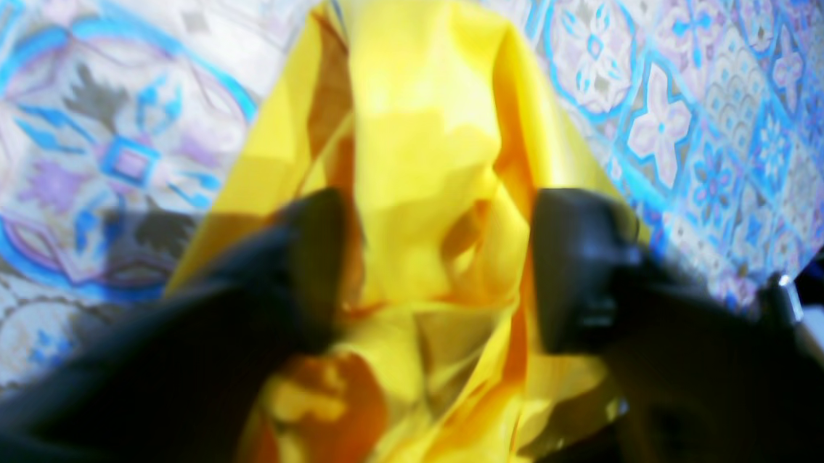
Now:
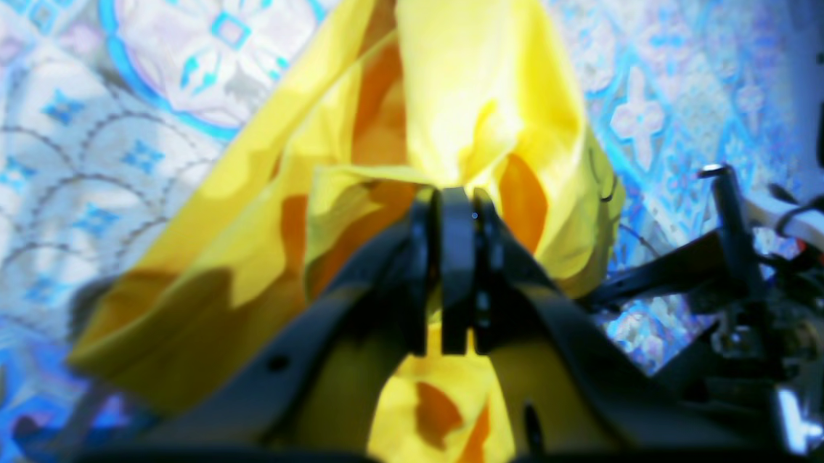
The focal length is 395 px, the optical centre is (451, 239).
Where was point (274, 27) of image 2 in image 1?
[190, 141]
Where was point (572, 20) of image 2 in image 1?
[577, 27]
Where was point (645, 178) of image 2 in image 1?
[668, 196]
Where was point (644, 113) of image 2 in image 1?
[667, 120]
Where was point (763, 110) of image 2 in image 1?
[801, 80]
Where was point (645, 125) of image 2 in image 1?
[668, 133]
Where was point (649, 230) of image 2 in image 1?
[674, 254]
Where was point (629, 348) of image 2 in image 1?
hidden
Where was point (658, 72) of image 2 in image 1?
[682, 65]
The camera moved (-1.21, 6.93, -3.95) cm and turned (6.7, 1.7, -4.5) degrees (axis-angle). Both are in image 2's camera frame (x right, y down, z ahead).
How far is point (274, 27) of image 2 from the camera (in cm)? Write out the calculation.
Same point in image 1: (190, 141)
Lens distortion: small
With the camera's turn undone = (190, 141) rotated by (-6.7, -1.7, 4.5) degrees = (186, 167)
Disparity in y = 167 - 27 = 140 px
Pixels from centre = 167 - 239 = -72 px
Depth = (focal length * move down - pixels from centre * move ahead) / disparity = (395 * 6.93 - (-72) * (-3.95)) / 140 = (2737.35 - 284.4) / 140 = 2452.95 / 140 = 17.5 cm
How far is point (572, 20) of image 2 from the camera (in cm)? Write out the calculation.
Same point in image 1: (577, 27)
Lens distortion: small
With the camera's turn undone = (577, 27) rotated by (-6.7, -1.7, 4.5) degrees = (572, 94)
Disparity in y = 94 - 20 = 74 px
Pixels from centre = 94 - 239 = -145 px
Depth = (focal length * move down - pixels from centre * move ahead) / disparity = (395 * 6.93 - (-145) * (-3.95)) / 74 = (2737.35 - 572.75) / 74 = 2164.6 / 74 = 29.3 cm
